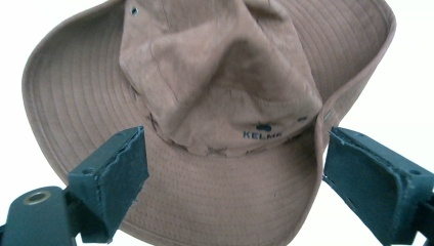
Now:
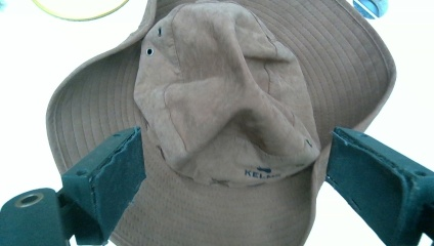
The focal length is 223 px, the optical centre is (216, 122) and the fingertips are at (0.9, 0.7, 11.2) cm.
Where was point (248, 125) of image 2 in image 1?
[243, 67]
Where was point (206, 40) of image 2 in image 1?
out of view
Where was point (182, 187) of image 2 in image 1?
[177, 159]
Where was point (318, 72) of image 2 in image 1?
[313, 34]
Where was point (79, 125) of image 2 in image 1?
[60, 95]
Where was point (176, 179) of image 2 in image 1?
[170, 152]
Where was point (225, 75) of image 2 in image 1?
[216, 16]
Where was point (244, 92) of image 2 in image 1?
[237, 21]
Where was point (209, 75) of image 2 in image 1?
[198, 23]
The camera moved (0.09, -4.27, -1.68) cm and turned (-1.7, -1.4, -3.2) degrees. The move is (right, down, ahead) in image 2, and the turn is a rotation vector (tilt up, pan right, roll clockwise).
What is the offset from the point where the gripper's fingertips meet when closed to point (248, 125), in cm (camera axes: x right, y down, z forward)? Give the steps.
Match in image 1: (243, 67)
Lens distortion: small
Corrected for the turn = (243, 67) rotated by (1.7, 1.4, 3.2) degrees = (252, 61)
Disparity in y = 61 - 125 = -64 px
Pixels from centre = 61 - 122 = -61 px
Depth = (focal length * move down - pixels from centre * move ahead) / disparity = (223 * (-4.27) - (-61) * (-1.68)) / (-64) = (-952.21 - 102.48) / (-64) = -1054.69 / (-64) = 16.5 cm
Right of the camera = (x - centre x) * depth / focal length = (248 - 216) * 16.5 / 223 = 2.4 cm
Down from the camera = (y - centre y) * depth / focal length = (125 - 122) * 16.5 / 223 = 0.2 cm
From the fingertips = (right, down, depth) - fingertips = (2.4, 0.2, 16.5) - (0.9, 0.7, 11.2) = (1.5, -0.5, 5.3) cm
Between the fingers? no
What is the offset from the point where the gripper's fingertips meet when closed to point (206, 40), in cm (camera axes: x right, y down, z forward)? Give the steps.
Match in image 1: out of view, so can't triangulate
Depth by eye ≈ 17.5 cm
Right of the camera = (x - centre x) * depth / focal length = (206 - 216) * 17.5 / 223 = -0.8 cm
Down from the camera = (y - centre y) * depth / focal length = (40 - 122) * 17.5 / 223 = -6.4 cm
From the fingertips = (right, down, depth) - fingertips = (-0.8, -6.4, 17.5) - (0.9, 0.7, 11.2) = (-1.7, -7.1, 6.3) cm
Between the fingers? no
